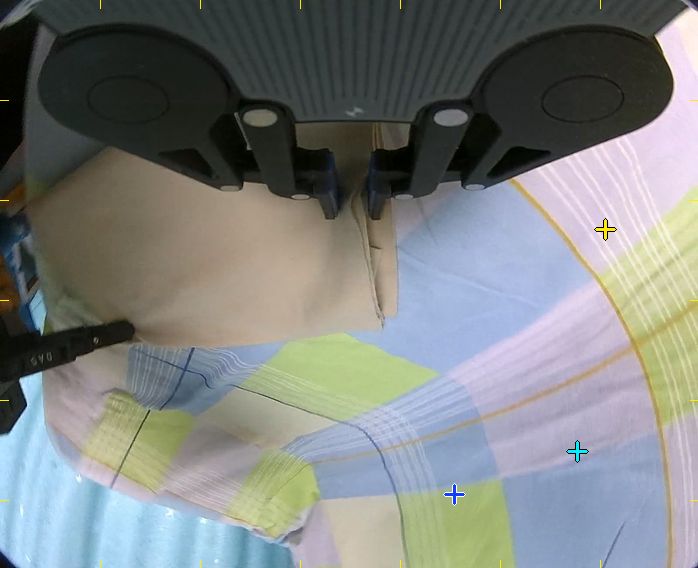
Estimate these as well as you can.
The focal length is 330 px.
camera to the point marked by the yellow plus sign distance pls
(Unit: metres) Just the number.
0.168
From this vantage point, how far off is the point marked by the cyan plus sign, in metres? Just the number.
0.204
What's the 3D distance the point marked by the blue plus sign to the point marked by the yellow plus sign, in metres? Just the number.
0.318
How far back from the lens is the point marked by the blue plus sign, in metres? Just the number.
0.311
